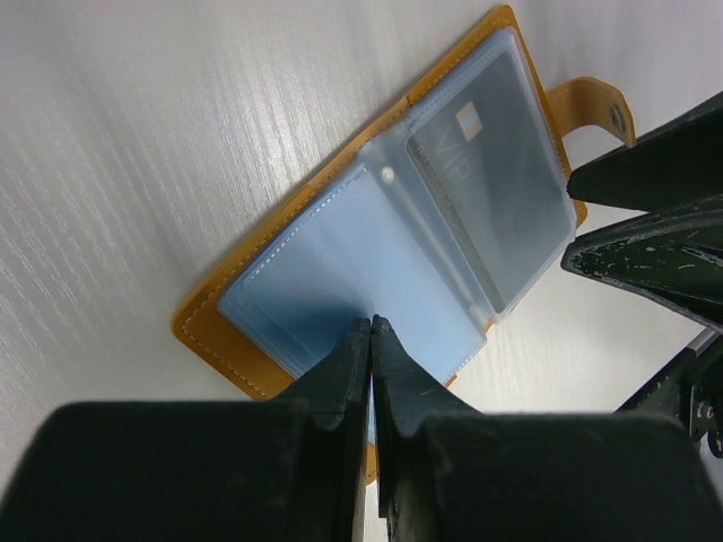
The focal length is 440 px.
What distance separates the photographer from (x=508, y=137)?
16.2 cm

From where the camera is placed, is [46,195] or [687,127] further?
[687,127]

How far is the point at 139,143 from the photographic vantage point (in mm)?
110

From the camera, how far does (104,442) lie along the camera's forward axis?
0.107 ft

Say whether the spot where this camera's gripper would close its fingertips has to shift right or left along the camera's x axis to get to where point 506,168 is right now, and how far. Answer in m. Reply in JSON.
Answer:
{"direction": "right", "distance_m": 0.051}

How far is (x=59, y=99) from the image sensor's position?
0.099 metres

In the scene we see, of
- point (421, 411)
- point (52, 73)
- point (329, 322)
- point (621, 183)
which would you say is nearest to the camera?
point (421, 411)

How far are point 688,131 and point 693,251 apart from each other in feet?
0.155

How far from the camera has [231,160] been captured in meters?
0.122

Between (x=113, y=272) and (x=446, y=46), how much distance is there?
5.00 inches

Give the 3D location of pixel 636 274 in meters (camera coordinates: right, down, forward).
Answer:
(0.092, 0.001, 0.149)

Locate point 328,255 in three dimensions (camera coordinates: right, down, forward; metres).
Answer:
(-0.012, -0.005, 0.139)

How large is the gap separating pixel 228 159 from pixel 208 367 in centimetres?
6.2

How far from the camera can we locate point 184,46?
11.0 cm

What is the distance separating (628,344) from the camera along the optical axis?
0.897ft

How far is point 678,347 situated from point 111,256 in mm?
360

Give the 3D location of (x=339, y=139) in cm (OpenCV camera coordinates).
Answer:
(-0.9, -4.1, 13.8)

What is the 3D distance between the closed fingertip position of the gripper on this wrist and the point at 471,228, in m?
0.053

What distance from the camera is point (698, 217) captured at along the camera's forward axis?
0.127 m

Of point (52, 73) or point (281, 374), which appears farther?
point (281, 374)

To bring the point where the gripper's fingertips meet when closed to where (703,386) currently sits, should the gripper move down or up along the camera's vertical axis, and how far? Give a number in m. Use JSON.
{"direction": "down", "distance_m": 0.069}

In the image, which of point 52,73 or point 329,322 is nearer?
point 52,73

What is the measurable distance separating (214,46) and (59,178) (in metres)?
0.050

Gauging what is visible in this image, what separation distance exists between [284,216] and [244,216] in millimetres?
12

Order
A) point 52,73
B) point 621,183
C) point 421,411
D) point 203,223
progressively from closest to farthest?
point 421,411 → point 52,73 → point 203,223 → point 621,183

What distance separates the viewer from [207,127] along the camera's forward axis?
0.384ft

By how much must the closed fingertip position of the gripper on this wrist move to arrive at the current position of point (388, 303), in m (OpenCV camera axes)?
(0.006, -0.008, 0.007)
